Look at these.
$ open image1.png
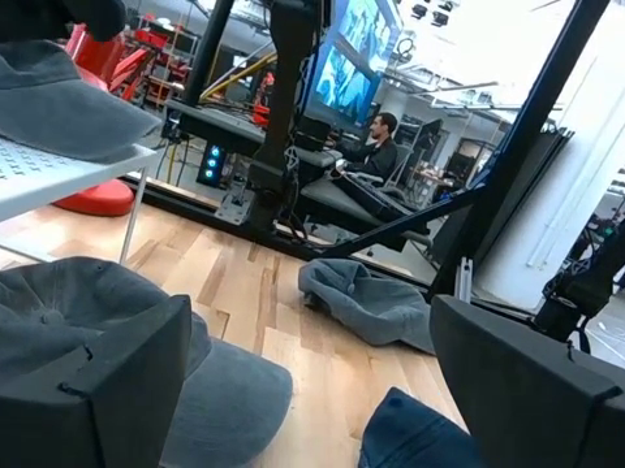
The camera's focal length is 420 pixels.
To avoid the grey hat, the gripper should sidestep right.
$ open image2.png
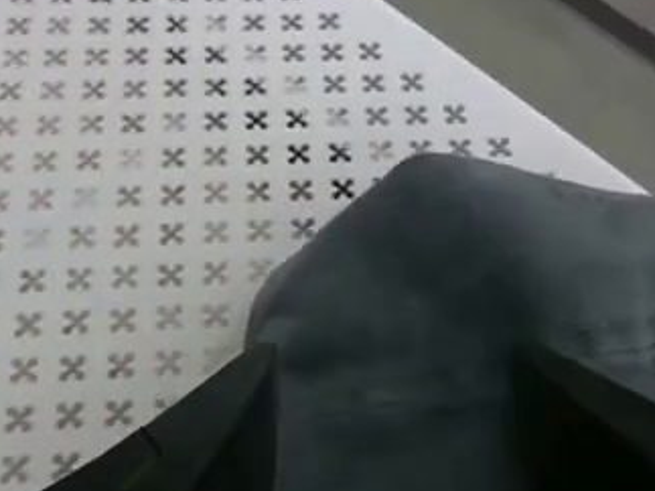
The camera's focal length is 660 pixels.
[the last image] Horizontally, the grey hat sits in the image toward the right.
